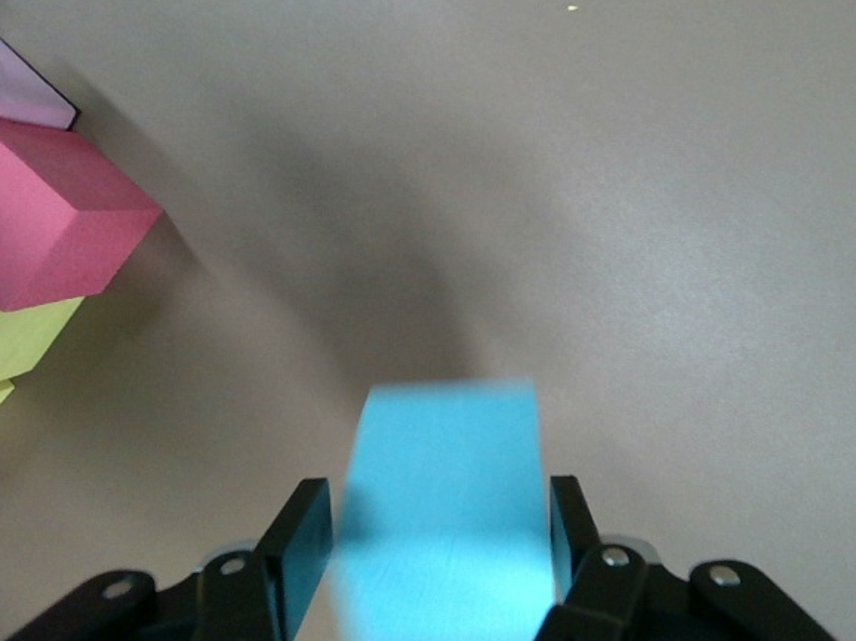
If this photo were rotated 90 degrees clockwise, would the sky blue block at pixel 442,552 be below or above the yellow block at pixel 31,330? Below.
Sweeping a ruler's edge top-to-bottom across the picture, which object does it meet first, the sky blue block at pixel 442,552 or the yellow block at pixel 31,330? The yellow block.
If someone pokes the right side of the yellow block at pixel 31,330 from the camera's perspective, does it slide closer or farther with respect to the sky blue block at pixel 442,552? Farther.
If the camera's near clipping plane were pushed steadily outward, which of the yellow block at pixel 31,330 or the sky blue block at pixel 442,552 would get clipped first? The sky blue block.
